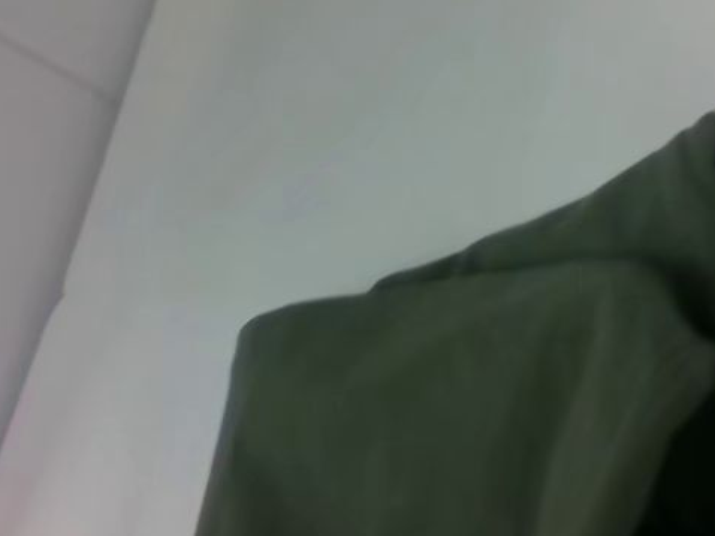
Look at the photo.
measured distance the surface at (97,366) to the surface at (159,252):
9 centimeters
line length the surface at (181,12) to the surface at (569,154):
63 centimeters
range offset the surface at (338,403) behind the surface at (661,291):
7 centimeters
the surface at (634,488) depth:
19 centimeters
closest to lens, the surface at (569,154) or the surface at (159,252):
the surface at (569,154)
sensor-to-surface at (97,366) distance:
66 centimeters
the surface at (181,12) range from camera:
87 centimeters
